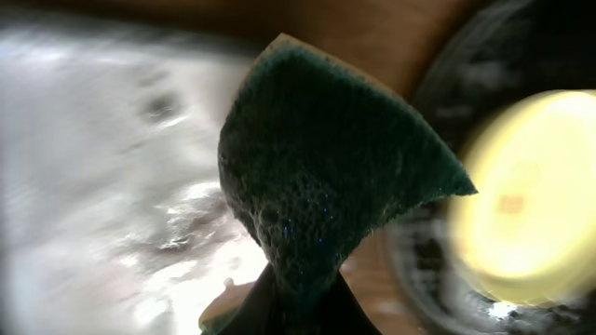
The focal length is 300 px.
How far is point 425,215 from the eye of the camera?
23.8 centimetres

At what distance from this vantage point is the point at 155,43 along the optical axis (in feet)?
0.55

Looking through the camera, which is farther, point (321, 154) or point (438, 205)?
point (438, 205)

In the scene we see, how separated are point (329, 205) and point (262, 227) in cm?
1.8

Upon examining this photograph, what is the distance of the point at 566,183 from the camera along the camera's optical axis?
0.26m

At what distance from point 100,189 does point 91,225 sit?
0.02 m

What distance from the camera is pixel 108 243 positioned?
0.19 meters

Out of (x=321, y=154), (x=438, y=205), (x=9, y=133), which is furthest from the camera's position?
(x=438, y=205)

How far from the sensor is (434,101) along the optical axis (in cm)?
21.7

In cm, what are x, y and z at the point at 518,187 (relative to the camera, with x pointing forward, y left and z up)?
(25.2, -18.4, -1.6)

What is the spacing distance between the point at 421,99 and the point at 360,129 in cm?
16.3

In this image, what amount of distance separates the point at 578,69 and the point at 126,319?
15.16 inches

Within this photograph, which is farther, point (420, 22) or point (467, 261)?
point (467, 261)

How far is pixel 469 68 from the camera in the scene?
21.7cm

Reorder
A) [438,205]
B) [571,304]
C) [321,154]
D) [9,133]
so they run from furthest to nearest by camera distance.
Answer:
1. [571,304]
2. [438,205]
3. [9,133]
4. [321,154]

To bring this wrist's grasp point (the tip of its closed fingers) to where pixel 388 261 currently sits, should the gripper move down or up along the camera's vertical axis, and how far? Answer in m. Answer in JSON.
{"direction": "down", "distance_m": 0.042}

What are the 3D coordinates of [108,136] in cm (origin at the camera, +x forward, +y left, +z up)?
(17.3, 11.0, 1.8)

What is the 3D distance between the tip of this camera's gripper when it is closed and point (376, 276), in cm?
17.3

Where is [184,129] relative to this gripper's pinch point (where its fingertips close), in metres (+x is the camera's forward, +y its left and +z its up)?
(0.086, 0.068, 0.057)

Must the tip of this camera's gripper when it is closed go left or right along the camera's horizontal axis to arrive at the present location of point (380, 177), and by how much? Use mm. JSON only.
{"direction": "right", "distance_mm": 20}

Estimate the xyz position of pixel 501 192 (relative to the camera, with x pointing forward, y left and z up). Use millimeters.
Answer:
(249, -167, -20)

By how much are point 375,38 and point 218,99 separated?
112mm

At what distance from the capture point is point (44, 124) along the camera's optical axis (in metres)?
0.16

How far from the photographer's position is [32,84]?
0.16 m

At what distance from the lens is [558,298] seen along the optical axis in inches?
11.55

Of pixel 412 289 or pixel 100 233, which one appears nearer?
pixel 100 233

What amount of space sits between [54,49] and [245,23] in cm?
10.2
